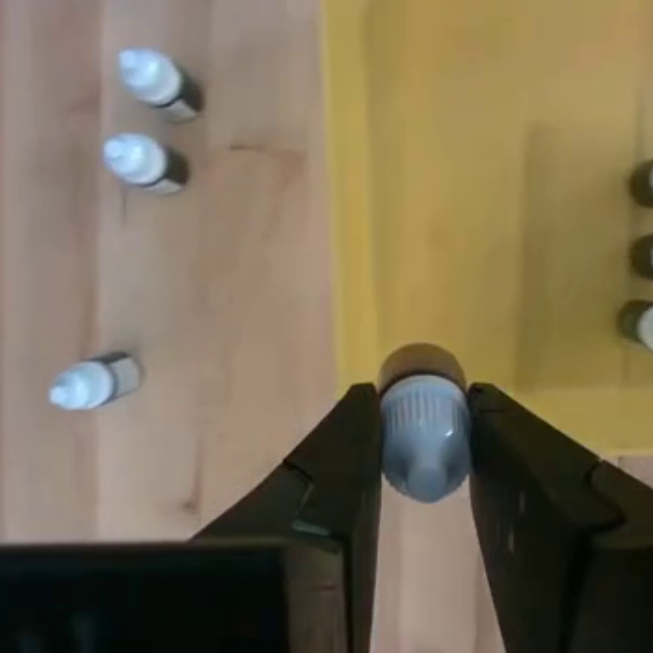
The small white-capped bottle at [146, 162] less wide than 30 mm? Yes
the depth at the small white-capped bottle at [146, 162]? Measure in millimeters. 219
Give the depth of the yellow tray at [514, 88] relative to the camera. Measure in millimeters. 244
